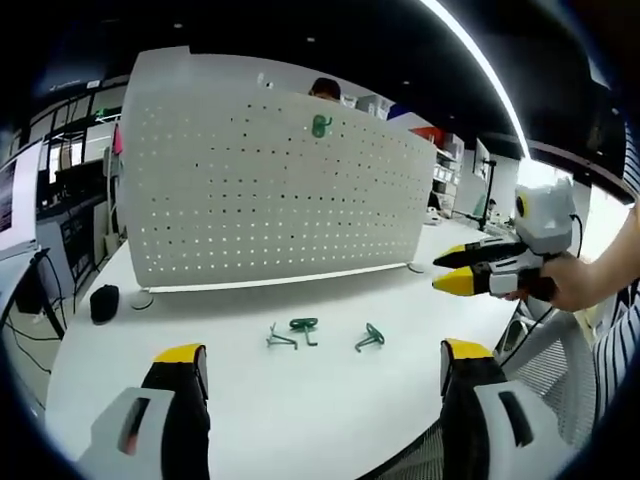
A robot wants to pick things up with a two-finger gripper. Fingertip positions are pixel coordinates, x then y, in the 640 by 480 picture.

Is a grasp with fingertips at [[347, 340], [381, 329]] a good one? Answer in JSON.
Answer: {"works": true}

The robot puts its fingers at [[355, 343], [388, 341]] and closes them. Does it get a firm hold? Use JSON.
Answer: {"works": true}

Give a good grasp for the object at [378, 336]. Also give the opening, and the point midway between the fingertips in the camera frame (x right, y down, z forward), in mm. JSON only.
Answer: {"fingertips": [[370, 351], [384, 331]], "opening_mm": 57, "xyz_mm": [88, 147, 301]}

